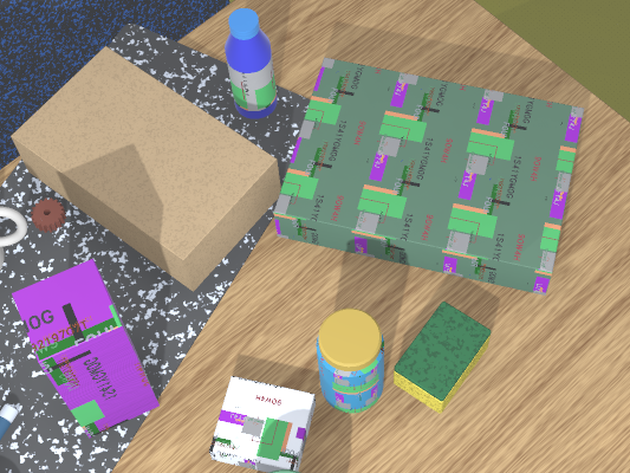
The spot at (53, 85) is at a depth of 1812 mm.
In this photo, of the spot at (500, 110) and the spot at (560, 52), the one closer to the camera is the spot at (500, 110).
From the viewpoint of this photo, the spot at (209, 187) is 1172 mm away.
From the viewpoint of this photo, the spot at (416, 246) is 1163 mm away.
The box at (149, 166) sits 1187 mm from the camera.
